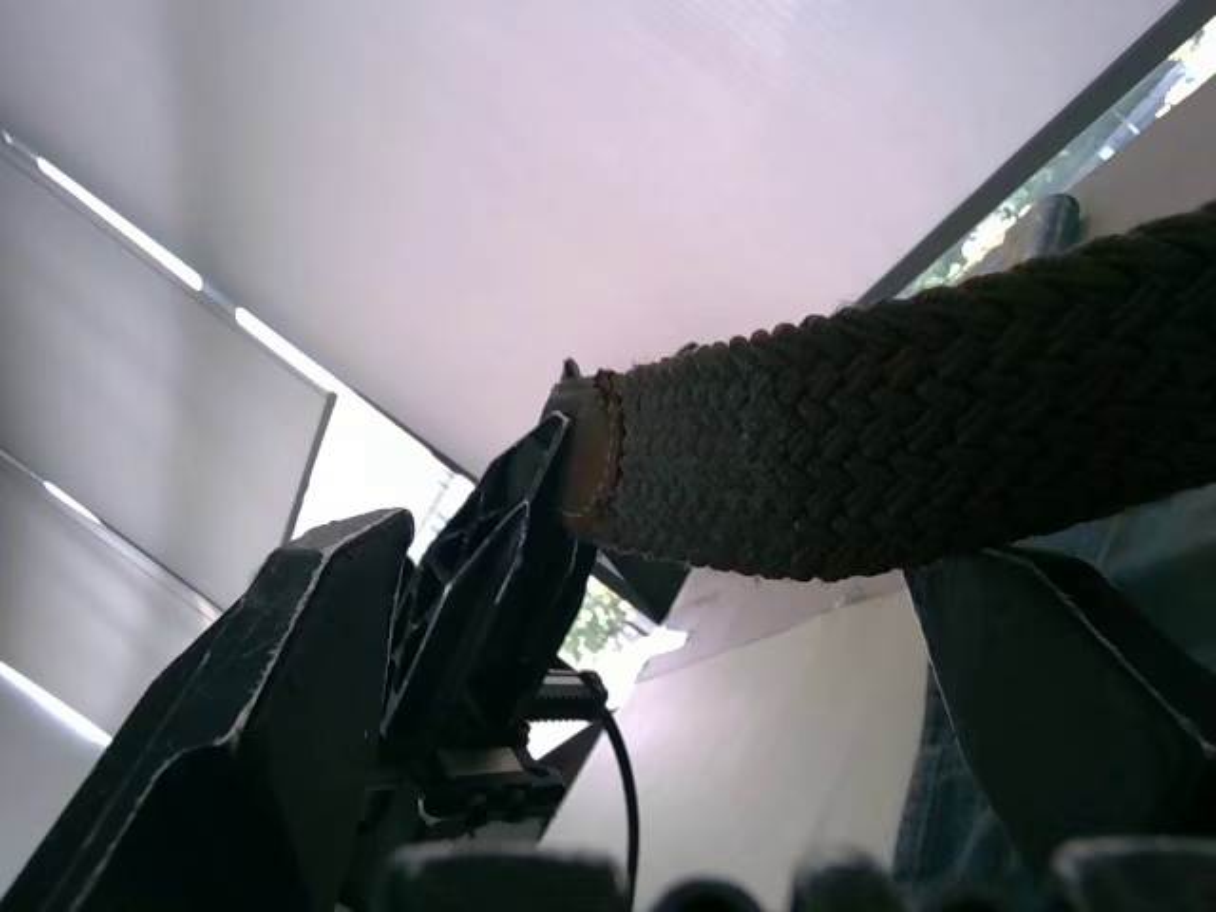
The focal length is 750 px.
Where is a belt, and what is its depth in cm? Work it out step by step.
Position in the image: (895, 436)
Edges: (875, 304), (938, 557)
Size in the image = sqrt((938 - 875)**2 + (557 - 304)**2) = 261 px
Physical size ~ 2.4 cm
Depth = focal length * physical size / size in the image = 750 * 2.4 / 261 = 6.9 cm
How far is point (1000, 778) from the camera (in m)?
0.083
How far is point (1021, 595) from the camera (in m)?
0.077
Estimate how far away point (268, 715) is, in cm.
6.1
